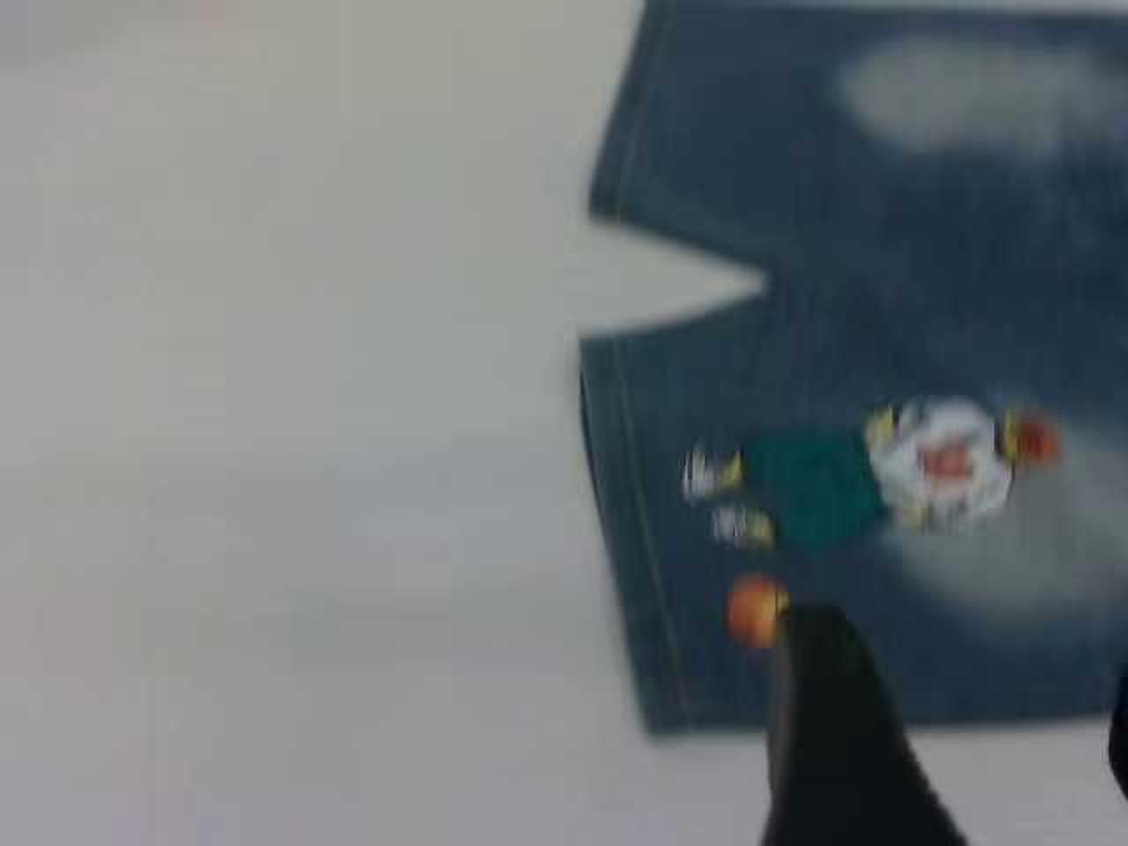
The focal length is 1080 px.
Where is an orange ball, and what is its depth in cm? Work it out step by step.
Pixel: (758, 598)
Opposite edges: (741, 643), (766, 577)
Apparent size = √((766 - 741)² + (643 - 577)²) = 71 px
Physical size ≈ 2.8 cm
Depth = focal length · physical size / apparent size = 1080 · 2.8 / 71 = 42.6 cm
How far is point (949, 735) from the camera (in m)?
0.385
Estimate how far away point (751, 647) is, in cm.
40.3
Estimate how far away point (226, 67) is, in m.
0.602
